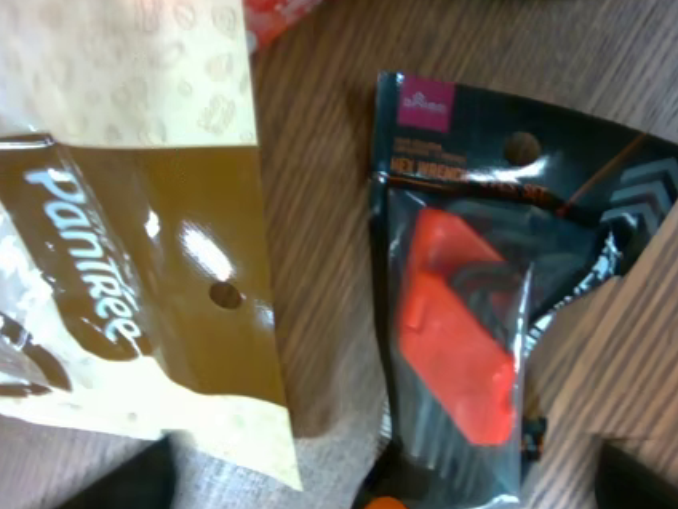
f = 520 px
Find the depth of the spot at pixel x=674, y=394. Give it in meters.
0.154
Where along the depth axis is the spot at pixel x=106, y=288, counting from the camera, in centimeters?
14.2
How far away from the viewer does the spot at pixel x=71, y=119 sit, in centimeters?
11.0
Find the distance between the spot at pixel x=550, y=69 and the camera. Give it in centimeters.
14.0
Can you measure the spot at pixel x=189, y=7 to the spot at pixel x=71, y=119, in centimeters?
3.4
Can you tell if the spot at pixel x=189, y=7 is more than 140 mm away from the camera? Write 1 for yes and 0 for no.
0
